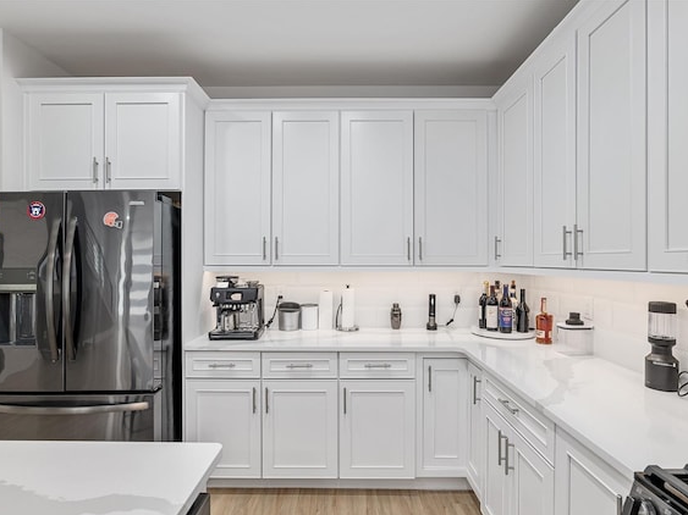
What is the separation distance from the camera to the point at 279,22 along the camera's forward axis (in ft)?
8.16

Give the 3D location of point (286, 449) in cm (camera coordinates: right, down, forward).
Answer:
(-36, 121, 273)

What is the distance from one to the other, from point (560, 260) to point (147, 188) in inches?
94.6

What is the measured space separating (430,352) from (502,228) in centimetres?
96

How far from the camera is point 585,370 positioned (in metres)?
2.07

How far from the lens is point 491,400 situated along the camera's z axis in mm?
2248

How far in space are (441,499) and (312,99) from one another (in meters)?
2.77

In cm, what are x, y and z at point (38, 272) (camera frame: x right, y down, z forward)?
(-168, 8, 237)

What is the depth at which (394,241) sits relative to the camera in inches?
120

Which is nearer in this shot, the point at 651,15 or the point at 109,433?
the point at 651,15

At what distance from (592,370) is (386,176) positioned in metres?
1.73

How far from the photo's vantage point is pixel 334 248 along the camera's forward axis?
3047mm

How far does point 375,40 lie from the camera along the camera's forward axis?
2.69 meters

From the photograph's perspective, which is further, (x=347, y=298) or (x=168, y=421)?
(x=347, y=298)

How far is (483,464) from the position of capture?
7.94 ft

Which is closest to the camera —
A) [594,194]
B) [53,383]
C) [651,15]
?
[651,15]

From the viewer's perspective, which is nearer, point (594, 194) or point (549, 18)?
point (594, 194)

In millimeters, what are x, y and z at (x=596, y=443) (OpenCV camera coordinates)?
(729, 537, 1255)

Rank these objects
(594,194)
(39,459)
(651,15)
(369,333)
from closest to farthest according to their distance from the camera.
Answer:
(39,459)
(651,15)
(594,194)
(369,333)

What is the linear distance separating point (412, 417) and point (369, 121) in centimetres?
201

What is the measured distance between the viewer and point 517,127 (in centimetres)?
265

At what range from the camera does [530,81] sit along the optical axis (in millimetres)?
2417

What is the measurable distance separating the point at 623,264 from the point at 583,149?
566 mm
